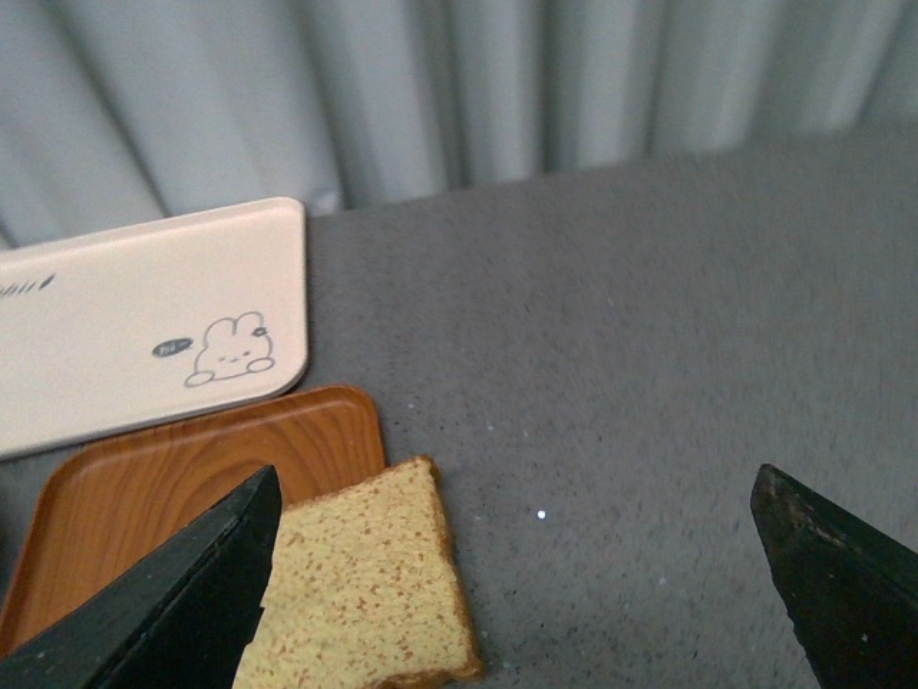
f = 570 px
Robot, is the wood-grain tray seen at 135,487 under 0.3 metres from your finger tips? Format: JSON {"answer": false}
